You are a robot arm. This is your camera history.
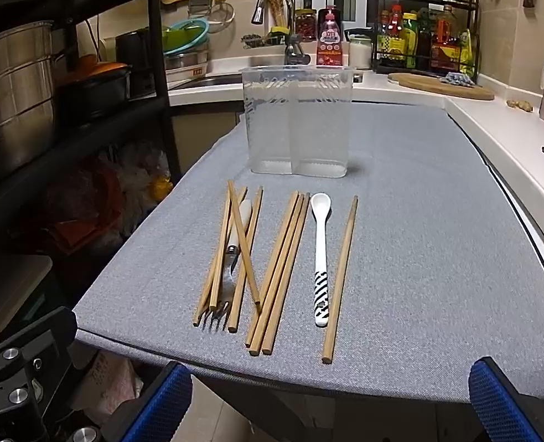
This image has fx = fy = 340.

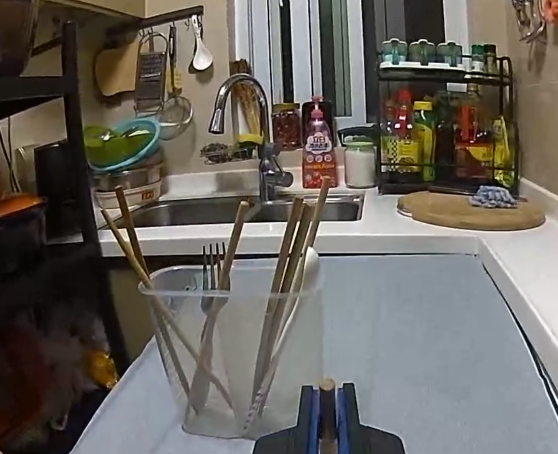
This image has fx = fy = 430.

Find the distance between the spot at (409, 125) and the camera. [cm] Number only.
112.9

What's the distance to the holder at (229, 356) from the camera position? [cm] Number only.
34.5

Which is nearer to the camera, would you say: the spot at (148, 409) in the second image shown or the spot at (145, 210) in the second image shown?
spot at (148, 409) in the second image shown

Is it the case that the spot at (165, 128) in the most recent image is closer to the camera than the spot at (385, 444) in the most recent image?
no

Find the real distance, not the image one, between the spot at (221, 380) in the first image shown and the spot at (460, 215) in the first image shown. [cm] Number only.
32.4

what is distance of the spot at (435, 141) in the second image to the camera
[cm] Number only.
115.7

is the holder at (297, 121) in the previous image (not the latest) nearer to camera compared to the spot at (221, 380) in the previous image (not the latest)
no

